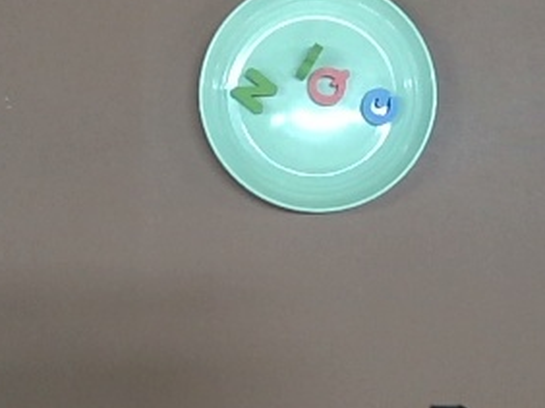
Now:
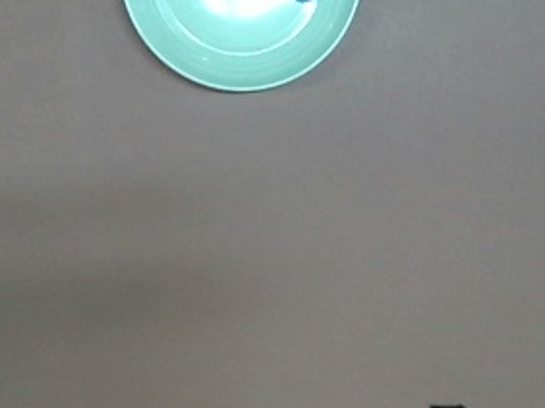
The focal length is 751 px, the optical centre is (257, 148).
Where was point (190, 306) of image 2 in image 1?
out of view
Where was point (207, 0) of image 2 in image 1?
[282, 122]
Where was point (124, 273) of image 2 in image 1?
[188, 394]
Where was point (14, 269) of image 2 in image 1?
[78, 385]
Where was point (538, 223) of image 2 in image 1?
out of view
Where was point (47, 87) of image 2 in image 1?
[122, 202]
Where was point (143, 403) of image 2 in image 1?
out of view
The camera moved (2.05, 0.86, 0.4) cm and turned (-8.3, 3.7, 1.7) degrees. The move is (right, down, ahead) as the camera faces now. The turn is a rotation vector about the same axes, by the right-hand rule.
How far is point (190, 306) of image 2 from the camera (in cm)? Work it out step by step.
In image 1: out of view, so can't triangulate
Estimated depth ≈ 65.7 cm
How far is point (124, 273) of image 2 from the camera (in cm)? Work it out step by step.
In image 1: (188, 394)
Lens distortion: small
Without the rotation = (188, 394) rotated by (8.3, -3.7, -1.7) degrees = (148, 282)
Disparity in x = 148 − 124 = 24 px
Pixels from centre = 148 − 257 = -109 px
Depth = (focal length × move right − pixels from centre × move ahead) / disparity = (751 × 2.05 − (-109) × 0.4) / 24 = (1539.55 − (-43.6)) / 24 = 1583.15 / 24 = 66.0 cm
